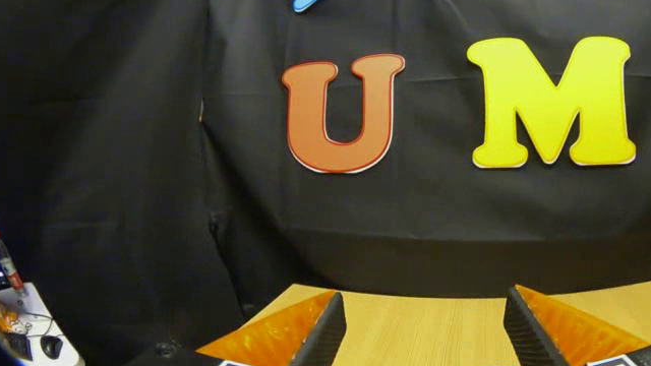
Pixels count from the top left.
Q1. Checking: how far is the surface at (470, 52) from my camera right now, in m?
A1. 0.565 m.

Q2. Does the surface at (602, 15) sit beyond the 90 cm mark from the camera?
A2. No.

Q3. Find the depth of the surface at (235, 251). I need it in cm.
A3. 85.7 cm.

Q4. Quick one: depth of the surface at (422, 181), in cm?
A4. 62.6 cm.

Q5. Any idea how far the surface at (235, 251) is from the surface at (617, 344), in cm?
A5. 87.9 cm.

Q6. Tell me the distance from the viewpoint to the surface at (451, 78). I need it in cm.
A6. 59.4 cm.

